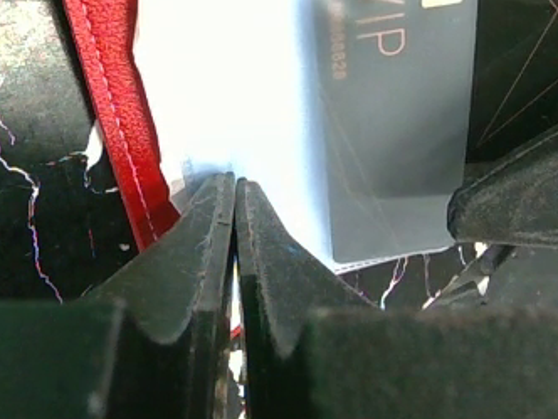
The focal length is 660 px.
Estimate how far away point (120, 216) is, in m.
0.140
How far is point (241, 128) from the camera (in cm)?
14.2
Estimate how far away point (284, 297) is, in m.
0.080
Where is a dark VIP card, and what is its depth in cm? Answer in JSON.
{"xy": [439, 27], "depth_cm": 13.5}
